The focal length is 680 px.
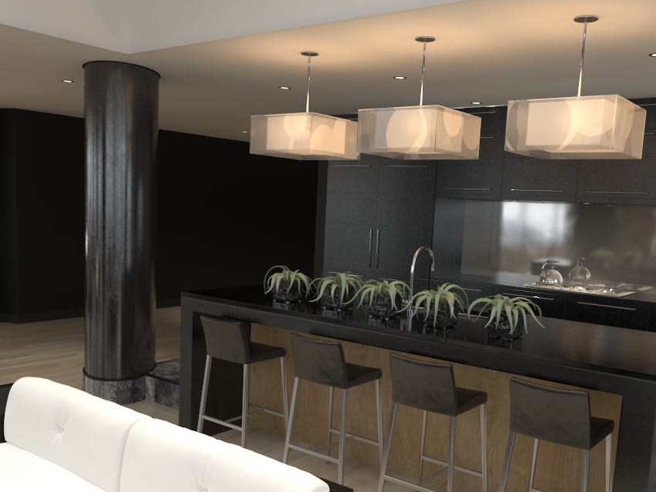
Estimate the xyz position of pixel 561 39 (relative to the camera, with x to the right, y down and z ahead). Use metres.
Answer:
(1.36, -1.20, 4.05)

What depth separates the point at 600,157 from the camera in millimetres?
3807

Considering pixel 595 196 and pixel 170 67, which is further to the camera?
pixel 595 196

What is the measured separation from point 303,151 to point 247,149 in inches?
300

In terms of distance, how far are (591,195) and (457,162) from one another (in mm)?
1371

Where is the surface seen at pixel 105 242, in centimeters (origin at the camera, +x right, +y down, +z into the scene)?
(-178, -2, 545)

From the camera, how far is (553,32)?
390 centimetres

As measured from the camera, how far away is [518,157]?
21.2 feet

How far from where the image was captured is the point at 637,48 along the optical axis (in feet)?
13.7

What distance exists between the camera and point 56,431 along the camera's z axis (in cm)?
308

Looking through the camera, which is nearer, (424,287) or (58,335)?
(424,287)

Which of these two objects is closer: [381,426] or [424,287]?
[381,426]

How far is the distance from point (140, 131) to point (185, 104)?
2.14 m

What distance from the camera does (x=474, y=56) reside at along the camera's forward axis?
4591 millimetres

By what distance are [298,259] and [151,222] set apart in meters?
7.46

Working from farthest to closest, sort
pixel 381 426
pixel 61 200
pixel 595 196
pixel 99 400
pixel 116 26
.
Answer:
pixel 61 200
pixel 595 196
pixel 116 26
pixel 381 426
pixel 99 400

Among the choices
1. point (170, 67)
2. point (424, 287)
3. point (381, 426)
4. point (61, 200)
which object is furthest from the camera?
point (61, 200)

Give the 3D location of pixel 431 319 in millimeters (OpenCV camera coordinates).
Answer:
(582, 416, 3796)

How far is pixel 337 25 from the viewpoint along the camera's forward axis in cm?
397

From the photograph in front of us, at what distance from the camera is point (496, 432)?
3.92 meters

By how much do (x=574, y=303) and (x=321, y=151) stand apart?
9.98 feet

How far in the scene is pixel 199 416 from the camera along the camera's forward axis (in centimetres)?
457

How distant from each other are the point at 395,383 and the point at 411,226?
3.75m
